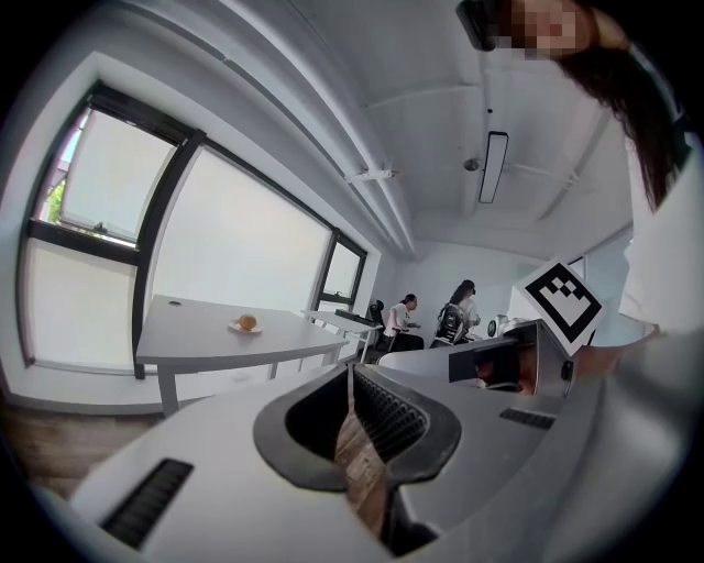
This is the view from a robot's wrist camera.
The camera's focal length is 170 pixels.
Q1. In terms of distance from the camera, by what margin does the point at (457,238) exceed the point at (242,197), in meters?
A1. 1.86 m

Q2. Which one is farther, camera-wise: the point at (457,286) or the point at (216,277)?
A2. the point at (457,286)

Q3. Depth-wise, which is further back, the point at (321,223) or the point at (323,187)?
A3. the point at (321,223)

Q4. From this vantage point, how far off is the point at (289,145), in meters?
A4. 0.97 m

